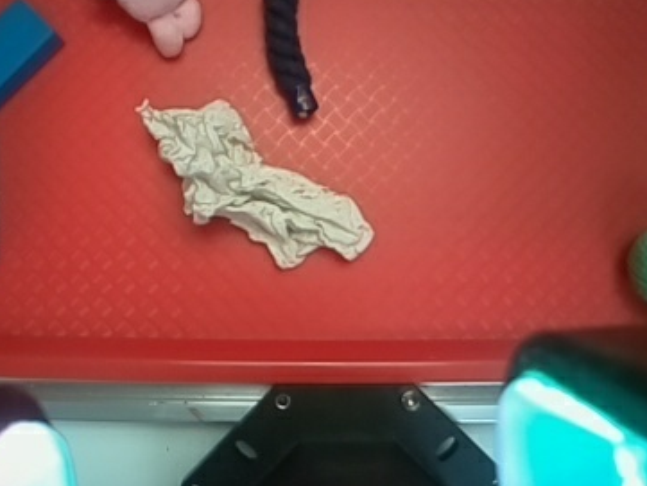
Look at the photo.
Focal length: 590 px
1. Tell me how far into the scene the point at (189, 429) sits, measured from the camera. Answer in a sentence.
I'd say 291 millimeters.
2. Judge whether the point at (416, 24) lies more than 500 millimeters away from the camera.
no
3. Do you have the tray in sight?
yes
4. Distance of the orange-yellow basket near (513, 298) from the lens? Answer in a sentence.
I can't see the orange-yellow basket here.
